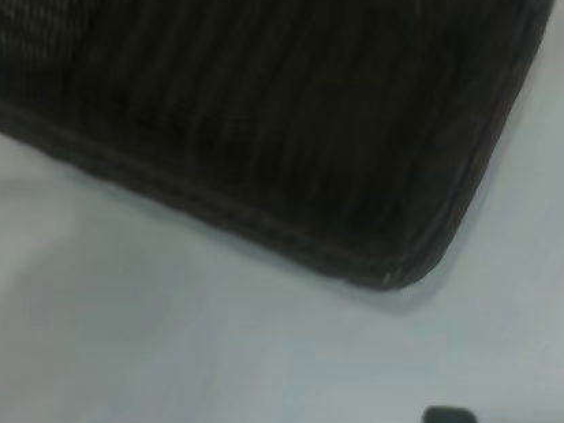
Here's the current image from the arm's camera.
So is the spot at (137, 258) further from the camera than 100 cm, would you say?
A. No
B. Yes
A
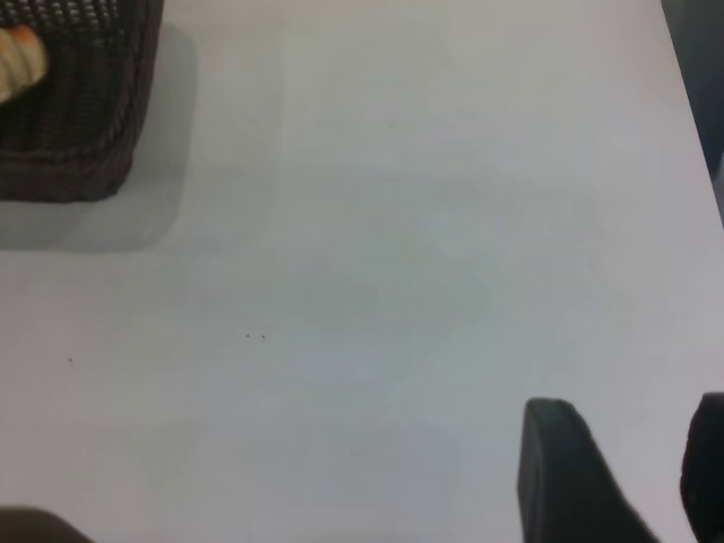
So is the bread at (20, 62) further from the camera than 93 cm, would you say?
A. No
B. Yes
A
